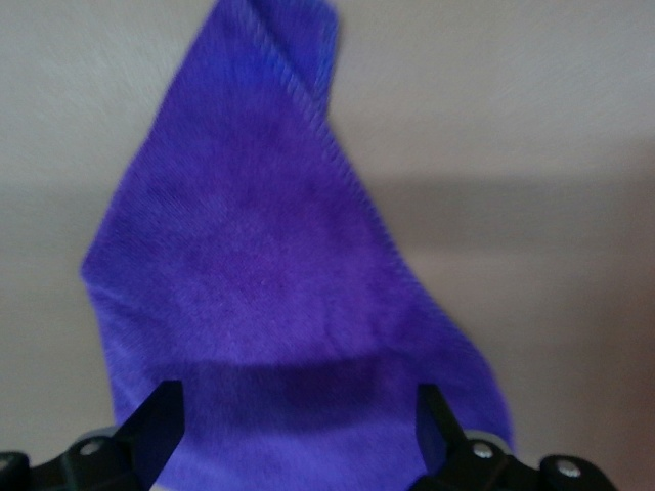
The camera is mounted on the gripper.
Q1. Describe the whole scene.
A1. A bluish-purple cloth with a stitched edge lies on a plain, pale surface, with one corner folded over at the top. Two black gripper fingers with silver-coloured screws reach in from the bottom of the view, spread apart over the cloth. A soft shadow falls across the surface and the right side has a brownish tint.

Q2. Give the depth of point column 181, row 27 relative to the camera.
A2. Roughly 15 cm.

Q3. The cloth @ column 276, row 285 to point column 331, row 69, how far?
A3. Roughly 9 cm.

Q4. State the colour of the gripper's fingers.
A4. The gripper's fingers are black.

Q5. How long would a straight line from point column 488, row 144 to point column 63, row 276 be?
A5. Roughly 19 cm.

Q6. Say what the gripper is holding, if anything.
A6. Nothing; its jaws are open.

